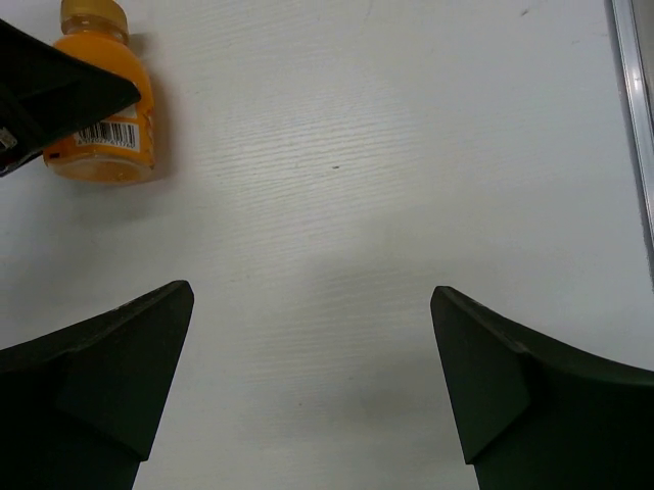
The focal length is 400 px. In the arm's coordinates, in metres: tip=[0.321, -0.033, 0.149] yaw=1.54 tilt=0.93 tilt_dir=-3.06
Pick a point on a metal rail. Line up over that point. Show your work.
Metal rail: pixel (634, 101)
Where the gripper would land: (346, 282)
Error right in the image ~ 0.189 m
Error up in the image ~ 0.122 m
Image right, in the arm's axes = (cos(yaw), sin(yaw)) = (cos(1.54), sin(1.54)) = (0.031, 1.000)
Image up, in the arm's axes = (-sin(yaw), cos(yaw)) = (-1.000, 0.031)
Move = error right * image right + error up * image up = 0.189 * (0.031, 1.000) + 0.122 * (-1.000, 0.031) = (-0.116, 0.193) m
Goal = tip + move = (0.321, -0.033) + (-0.116, 0.193) = (0.205, 0.160) m
Length of the move = sqrt((-0.116)**2 + 0.193**2) = 0.225 m
Lined up before the move (within 0.02 m)? 0.225 >= 0.02, so no
